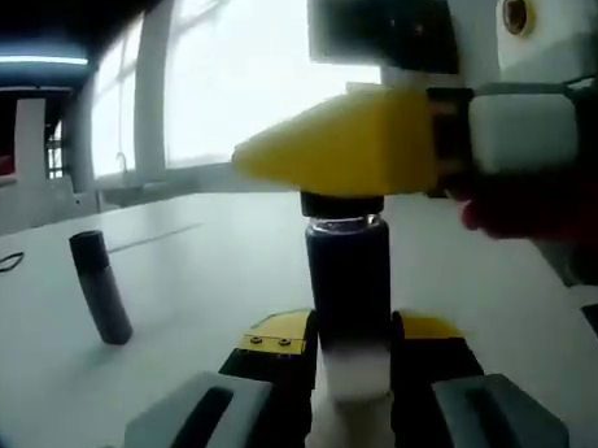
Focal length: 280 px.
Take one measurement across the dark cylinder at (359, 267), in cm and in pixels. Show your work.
True size ≈ 2.7 cm
Edges: (310, 272), (388, 265)
Size in the image = √((388 − 310)² + (272 − 265)²) = 78 px
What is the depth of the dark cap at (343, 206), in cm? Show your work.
True size ≈ 2.7 cm
Edges: (302, 204), (382, 209)
Size in the image = √((382 − 302)² + (209 − 204)²) = 80 px
Depth = focal length × true size / size in the image = 280 × 2.7 / 80 = 9.4 cm
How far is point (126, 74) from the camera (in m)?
2.14
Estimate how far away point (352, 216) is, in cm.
8.9
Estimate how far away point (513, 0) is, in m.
0.10
